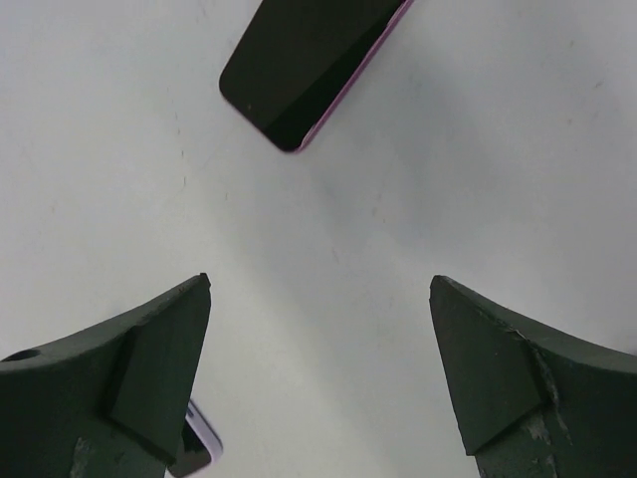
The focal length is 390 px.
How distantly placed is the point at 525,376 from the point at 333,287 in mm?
176

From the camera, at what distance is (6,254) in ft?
1.295

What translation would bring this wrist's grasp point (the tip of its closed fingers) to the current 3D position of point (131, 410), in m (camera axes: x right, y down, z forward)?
(-0.043, 0.022, -0.060)

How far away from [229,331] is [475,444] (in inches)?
8.77

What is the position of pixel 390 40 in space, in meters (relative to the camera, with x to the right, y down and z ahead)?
(0.036, -0.106, 0.203)

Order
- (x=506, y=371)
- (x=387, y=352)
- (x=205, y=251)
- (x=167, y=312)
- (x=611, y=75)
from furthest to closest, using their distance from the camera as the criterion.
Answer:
1. (x=205, y=251)
2. (x=387, y=352)
3. (x=611, y=75)
4. (x=167, y=312)
5. (x=506, y=371)

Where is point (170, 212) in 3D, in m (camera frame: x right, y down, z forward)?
(-0.114, -0.022, 0.292)

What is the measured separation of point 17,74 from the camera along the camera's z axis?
0.321 metres

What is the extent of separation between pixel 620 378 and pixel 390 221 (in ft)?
0.572

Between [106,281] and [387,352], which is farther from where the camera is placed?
[106,281]

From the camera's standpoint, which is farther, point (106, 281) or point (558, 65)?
point (106, 281)

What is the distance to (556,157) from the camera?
187 mm

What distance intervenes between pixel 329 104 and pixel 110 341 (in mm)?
176

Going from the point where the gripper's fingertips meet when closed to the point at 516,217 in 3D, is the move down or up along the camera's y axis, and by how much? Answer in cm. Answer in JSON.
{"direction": "up", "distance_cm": 2.9}

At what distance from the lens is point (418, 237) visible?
223 mm

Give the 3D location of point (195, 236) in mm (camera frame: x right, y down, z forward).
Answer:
(-94, -4, 288)

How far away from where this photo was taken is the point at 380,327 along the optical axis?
0.246 m

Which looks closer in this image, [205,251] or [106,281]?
[205,251]

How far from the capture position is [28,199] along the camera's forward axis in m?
0.358

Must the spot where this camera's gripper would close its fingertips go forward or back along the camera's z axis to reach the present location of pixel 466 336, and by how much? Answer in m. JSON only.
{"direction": "back", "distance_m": 0.036}

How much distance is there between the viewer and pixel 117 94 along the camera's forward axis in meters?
0.284

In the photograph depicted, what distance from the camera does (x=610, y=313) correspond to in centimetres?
19.4

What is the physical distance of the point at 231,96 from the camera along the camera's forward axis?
240mm

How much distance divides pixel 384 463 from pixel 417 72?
25.4cm

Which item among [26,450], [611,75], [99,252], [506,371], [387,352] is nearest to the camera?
[26,450]

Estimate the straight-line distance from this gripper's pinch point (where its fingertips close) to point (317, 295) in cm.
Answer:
11.1

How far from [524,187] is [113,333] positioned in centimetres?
19.0
